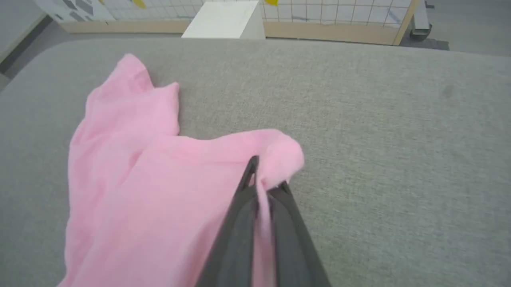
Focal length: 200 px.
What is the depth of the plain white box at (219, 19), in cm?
72.0
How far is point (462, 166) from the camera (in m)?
0.139
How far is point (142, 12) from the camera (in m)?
0.878
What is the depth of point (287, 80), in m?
0.208
